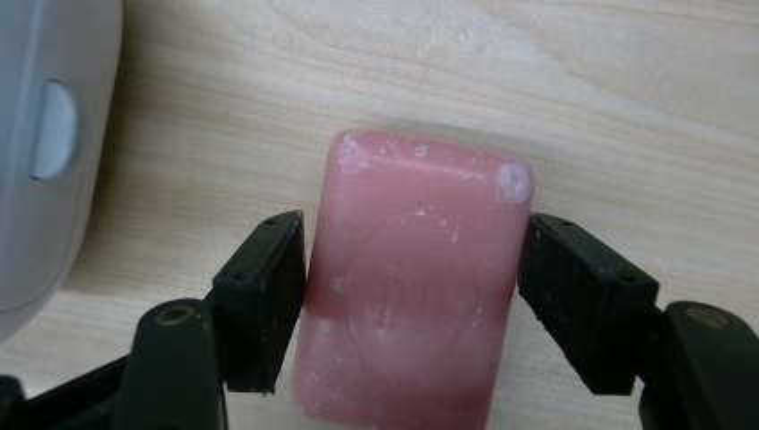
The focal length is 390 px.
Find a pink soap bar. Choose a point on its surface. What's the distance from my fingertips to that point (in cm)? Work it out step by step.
Where the fingertips would meet: at (409, 237), depth ≈ 11.2 cm
Pink soap bar: at (425, 208), depth ≈ 8.2 cm
Ahead = object depth - fingertip depth = 8.2 - 11.2 = -3.0 cm
Right of the fingertips ≈ 0.1 cm
Down from the fingertips ≈ -0.8 cm
Distance = √(ahead² + right² + down²) = √((-3.0)² + 0.1² + (-0.8)²) = 3.1 cm
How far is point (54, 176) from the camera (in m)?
0.088
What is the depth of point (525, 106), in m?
0.121
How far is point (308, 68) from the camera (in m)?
0.123
